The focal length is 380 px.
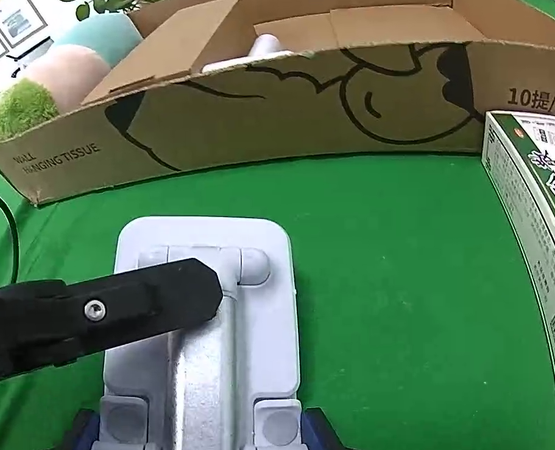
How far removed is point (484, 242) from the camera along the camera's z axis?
0.163 metres

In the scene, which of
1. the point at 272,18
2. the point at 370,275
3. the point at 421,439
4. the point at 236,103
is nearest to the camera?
the point at 421,439

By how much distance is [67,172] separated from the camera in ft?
0.798

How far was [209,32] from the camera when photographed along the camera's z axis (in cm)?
26.8

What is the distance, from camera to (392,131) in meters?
0.199

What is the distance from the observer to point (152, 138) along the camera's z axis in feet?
0.715

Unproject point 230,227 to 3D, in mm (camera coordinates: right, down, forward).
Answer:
(-18, 1, 141)

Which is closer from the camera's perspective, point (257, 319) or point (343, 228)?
point (257, 319)

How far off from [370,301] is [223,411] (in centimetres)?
8.0

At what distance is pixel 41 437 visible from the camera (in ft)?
0.428

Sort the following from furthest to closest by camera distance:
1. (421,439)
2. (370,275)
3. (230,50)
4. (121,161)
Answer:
(230,50), (121,161), (370,275), (421,439)

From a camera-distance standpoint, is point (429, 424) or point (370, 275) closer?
point (429, 424)

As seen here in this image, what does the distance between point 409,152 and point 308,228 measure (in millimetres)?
83

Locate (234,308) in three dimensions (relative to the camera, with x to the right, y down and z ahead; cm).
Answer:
(-1.4, 2.7, 11.9)

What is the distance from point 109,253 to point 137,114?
86mm

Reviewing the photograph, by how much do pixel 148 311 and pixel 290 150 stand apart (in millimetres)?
153

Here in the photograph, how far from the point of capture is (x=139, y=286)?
0.292 ft

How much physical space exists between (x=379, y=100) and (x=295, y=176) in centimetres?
6.8

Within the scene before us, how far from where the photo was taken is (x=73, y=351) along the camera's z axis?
0.244 feet

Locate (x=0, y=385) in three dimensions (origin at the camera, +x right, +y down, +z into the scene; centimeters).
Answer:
(-15.7, 8.5, 15.6)

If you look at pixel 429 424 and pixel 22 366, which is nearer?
pixel 22 366

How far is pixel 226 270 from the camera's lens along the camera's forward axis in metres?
0.127

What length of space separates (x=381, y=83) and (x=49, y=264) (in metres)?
0.230
